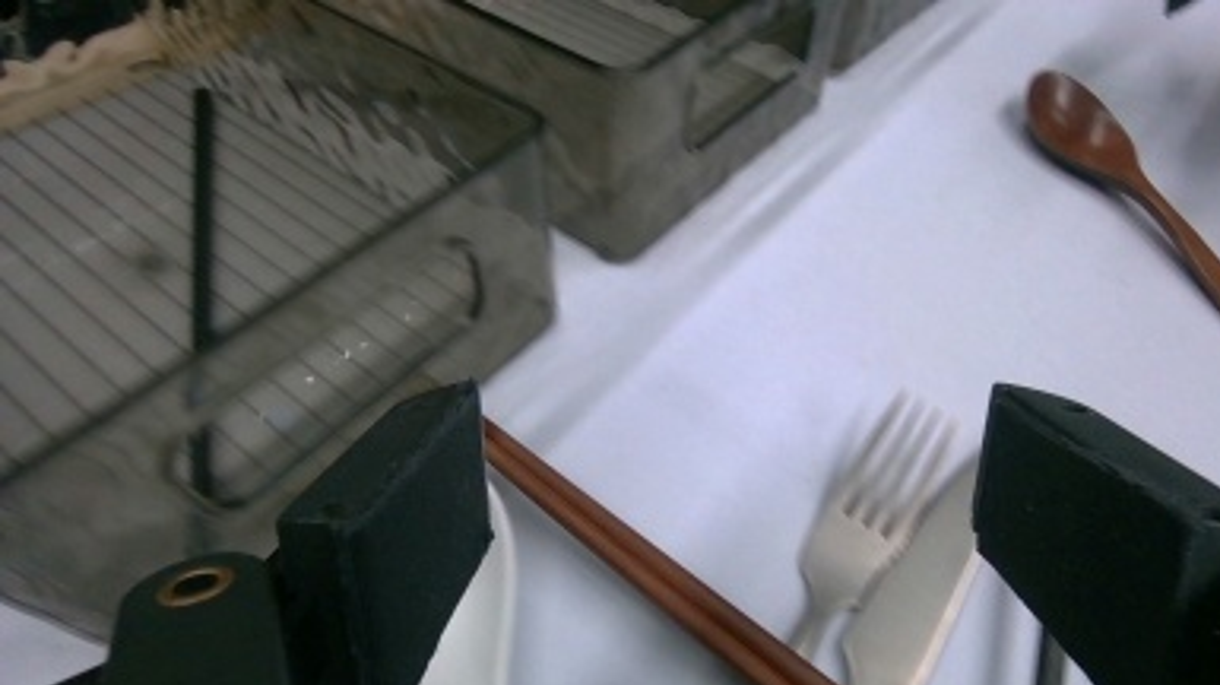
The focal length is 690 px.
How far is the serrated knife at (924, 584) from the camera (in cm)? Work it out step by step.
Physical span ≈ 2.1 cm
Opposite edges: (889, 567), (962, 604)
Span in pixels = √((962 - 889)² + (604 - 567)²) = 82 px
Depth = focal length · physical span / span in pixels = 690 · 2.1 / 82 = 17.7 cm
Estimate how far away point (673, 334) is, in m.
0.237
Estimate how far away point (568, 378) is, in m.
0.223
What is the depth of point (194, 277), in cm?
23.8
